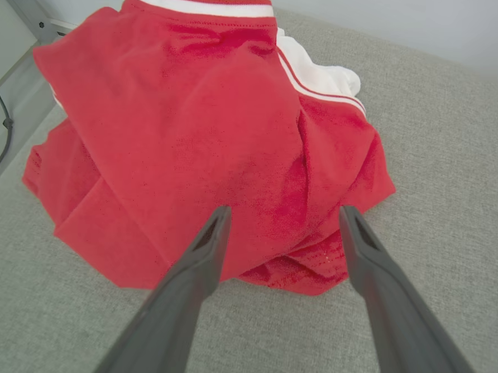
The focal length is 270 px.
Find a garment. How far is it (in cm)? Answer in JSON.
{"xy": [194, 131], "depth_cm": 14.1}
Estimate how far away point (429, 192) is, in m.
0.180
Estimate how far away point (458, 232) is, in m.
0.168
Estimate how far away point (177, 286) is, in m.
0.069
